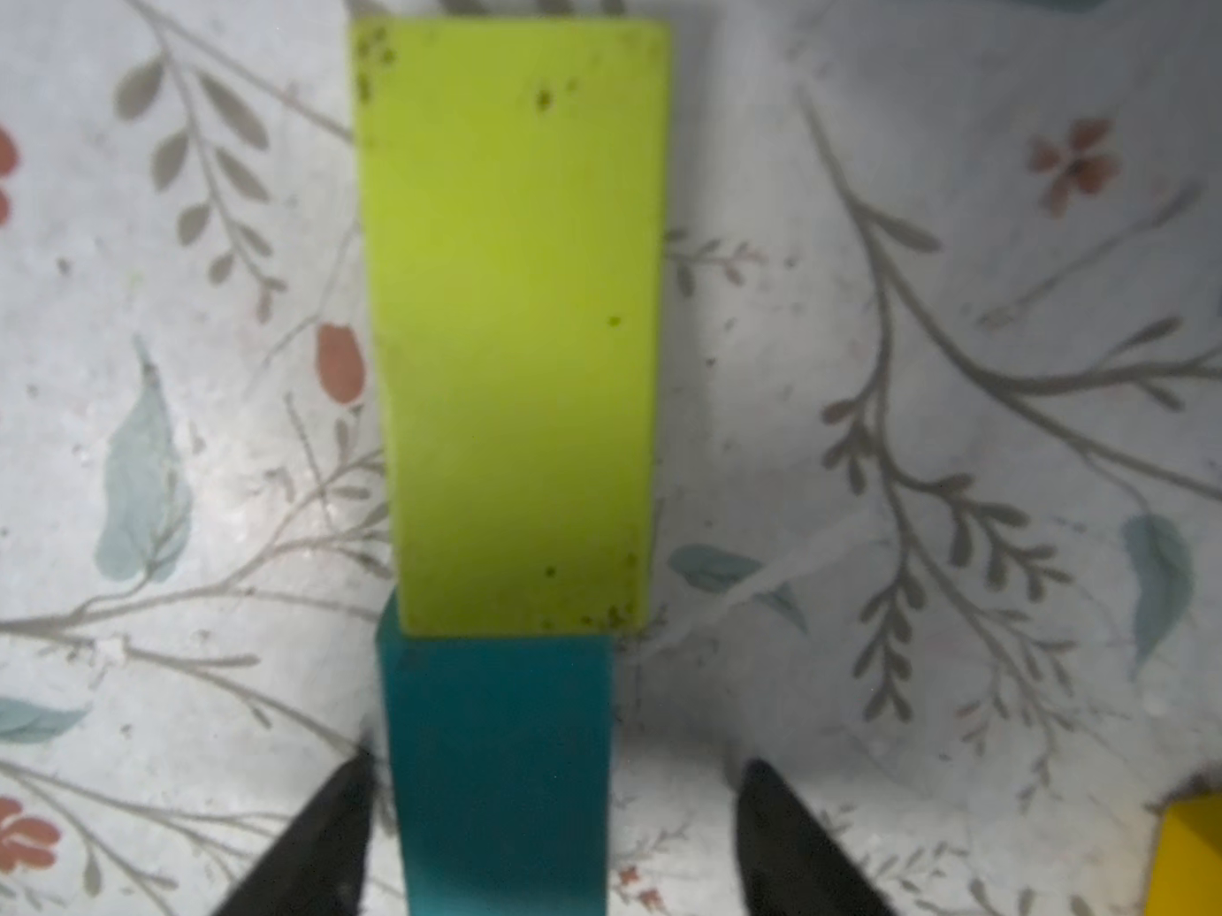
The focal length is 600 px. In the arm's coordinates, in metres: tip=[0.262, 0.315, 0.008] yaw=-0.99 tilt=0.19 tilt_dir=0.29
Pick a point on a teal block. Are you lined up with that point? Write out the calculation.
Teal block: at (500, 808)
Going straight down, the gripper lands at: (562, 793)
Error right in the image ~ -0.010 m
Error up in the image ~ 0.011 m (measured parallel to the ground, though from here the point appears below the landing spot)
Image right, in the arm's axes = (cos(yaw), sin(yaw)) = (cos(-0.99), sin(-0.99)) = (0.549, -0.836)
Image up, in the arm's axes = (-sin(yaw), cos(yaw)) = (0.836, 0.549)
Move = error right * image right + error up * image up = -0.010 * (0.549, -0.836) + 0.011 * (0.836, 0.549) = (0.004, 0.014) m
Target = tip + move = (0.262, 0.315) + (0.004, 0.014) = (0.266, 0.329) m
Distance to move = sqrt(0.004**2 + 0.014**2) = 0.015 m
Lined up (within 0.02 m)? 0.015 < 0.02, so yes
